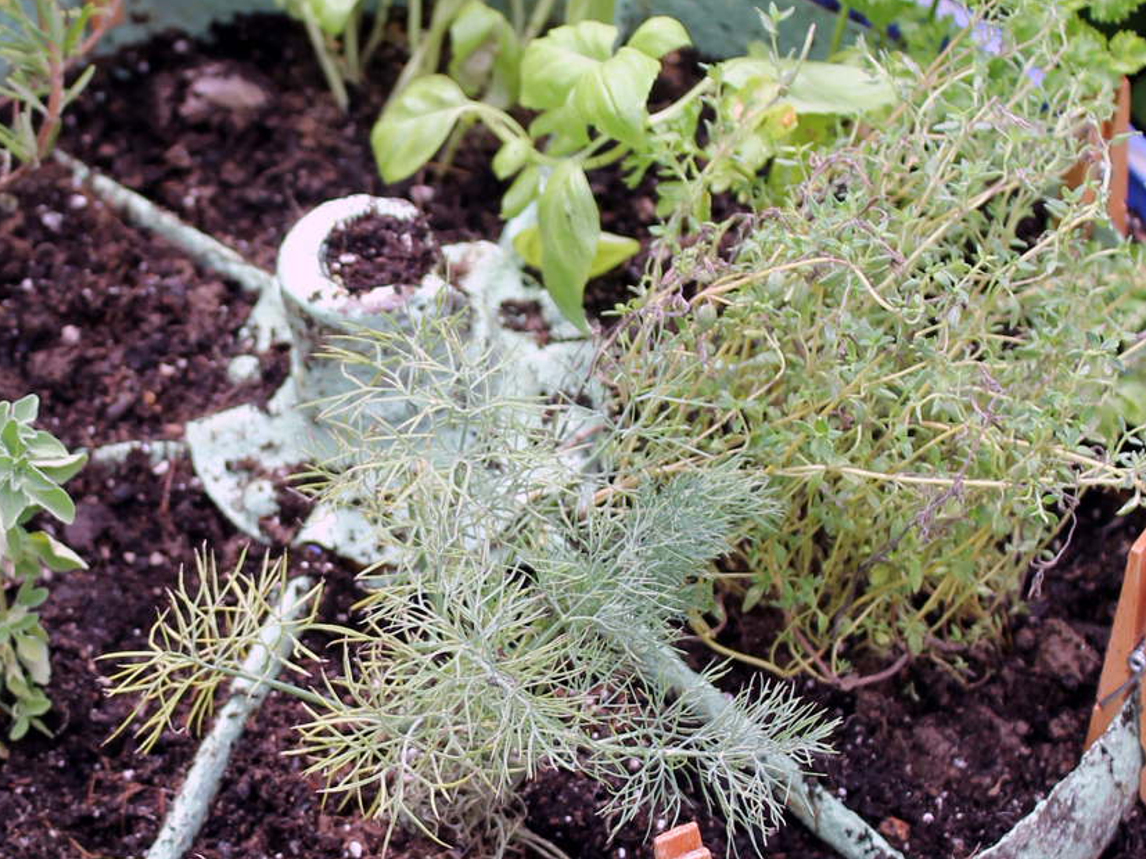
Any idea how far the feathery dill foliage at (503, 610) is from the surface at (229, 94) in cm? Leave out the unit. 36.3
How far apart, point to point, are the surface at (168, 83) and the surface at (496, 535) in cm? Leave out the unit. 34.4
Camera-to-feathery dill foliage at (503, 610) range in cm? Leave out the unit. 71.8
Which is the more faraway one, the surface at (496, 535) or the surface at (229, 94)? surface at (229, 94)
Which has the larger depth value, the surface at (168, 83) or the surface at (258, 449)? surface at (168, 83)
